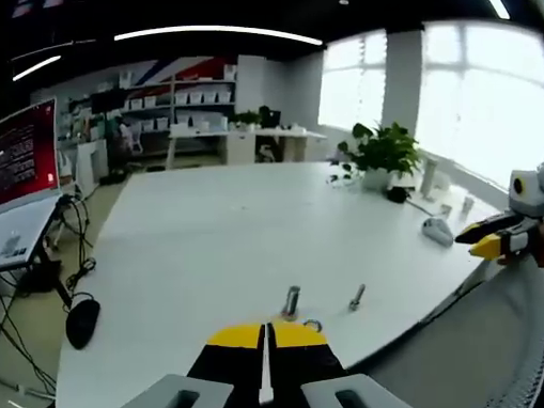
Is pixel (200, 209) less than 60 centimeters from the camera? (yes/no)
no
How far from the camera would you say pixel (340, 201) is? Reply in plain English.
The estimated depth of pixel (340, 201) from the camera is 90.0 centimeters.
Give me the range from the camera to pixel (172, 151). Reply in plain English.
The range from the camera to pixel (172, 151) is 319.4 centimeters.
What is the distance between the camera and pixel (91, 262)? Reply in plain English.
Pixel (91, 262) is at a depth of 41.6 centimeters.
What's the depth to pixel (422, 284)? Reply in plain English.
The distance from the camera to pixel (422, 284) is 44.7 centimeters.
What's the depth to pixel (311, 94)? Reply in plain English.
Pixel (311, 94) is at a depth of 469.8 centimeters.
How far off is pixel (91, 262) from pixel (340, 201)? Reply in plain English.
The 3D distance between pixel (340, 201) and pixel (91, 262) comes to 88.5 centimeters.
